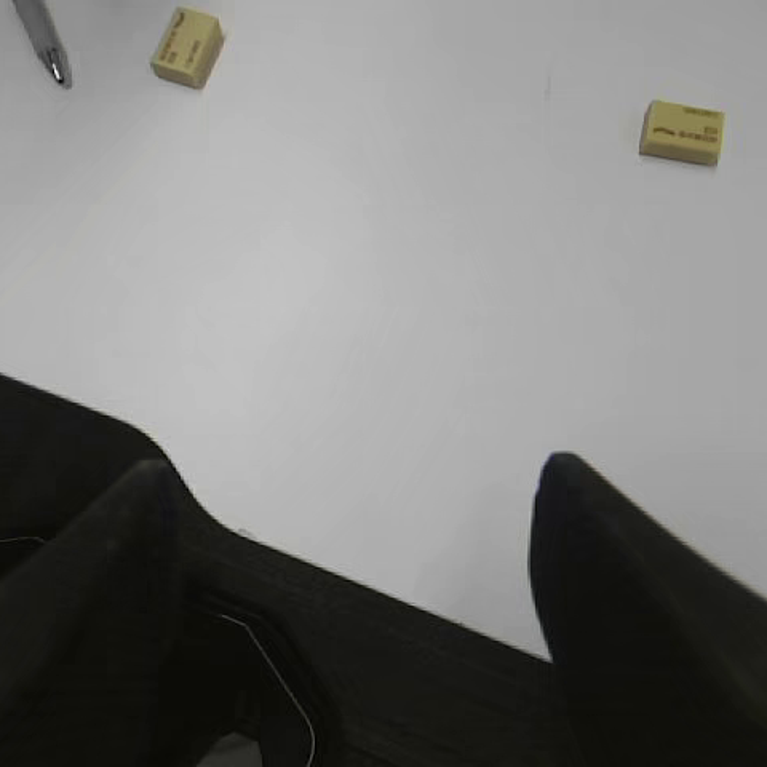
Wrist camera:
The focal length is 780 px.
Find the depth of the eraser @ [679, 131].
1. 615 millimetres
2. 339 millimetres
3. 103 millimetres
4. 186 millimetres
2
How long is the eraser @ [679, 131] physically?
1. 57 millimetres
2. 32 millimetres
2
50 millimetres wide hole, the eraser @ [679, 131] pass or not
1. No
2. Yes
2
How far does the pen @ [45, 31] lie from the point of view of this shot?
1. 529 millimetres
2. 366 millimetres
2
